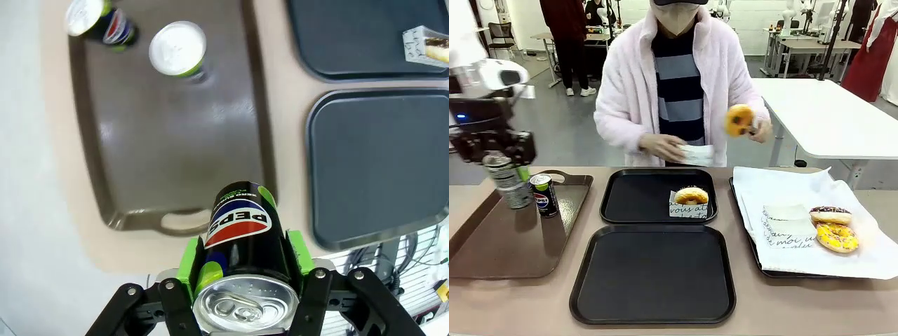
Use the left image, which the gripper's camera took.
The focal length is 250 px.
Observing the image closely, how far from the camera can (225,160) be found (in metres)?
0.373

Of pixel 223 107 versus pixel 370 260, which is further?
pixel 370 260

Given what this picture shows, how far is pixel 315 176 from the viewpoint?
14.68 inches

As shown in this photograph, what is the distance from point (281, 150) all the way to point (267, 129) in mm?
38

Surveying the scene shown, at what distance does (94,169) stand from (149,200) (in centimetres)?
10.3

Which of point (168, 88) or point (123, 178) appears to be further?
point (123, 178)

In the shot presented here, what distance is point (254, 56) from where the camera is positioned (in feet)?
1.077

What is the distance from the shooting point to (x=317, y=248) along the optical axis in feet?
1.344

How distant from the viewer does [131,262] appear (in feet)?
1.442

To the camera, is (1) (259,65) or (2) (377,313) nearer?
(2) (377,313)

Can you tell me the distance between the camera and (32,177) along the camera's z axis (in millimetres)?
443

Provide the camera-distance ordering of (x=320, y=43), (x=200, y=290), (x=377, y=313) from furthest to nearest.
1. (x=320, y=43)
2. (x=200, y=290)
3. (x=377, y=313)

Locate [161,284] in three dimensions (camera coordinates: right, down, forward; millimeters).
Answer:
(-32, 58, 119)

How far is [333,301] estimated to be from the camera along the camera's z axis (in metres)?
0.107

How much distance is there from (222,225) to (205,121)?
0.228 metres

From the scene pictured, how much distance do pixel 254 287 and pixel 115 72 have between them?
358mm

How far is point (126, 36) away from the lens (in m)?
0.290

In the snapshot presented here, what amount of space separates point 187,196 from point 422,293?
903mm

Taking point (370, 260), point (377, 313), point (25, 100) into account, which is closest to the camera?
point (377, 313)

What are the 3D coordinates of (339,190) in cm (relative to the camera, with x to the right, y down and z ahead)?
(18.4, 3.1, 37.8)

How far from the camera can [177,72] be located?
229 millimetres

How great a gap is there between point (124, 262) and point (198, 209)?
0.640 ft

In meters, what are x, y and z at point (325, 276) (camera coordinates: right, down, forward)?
(0.049, 0.051, 0.108)
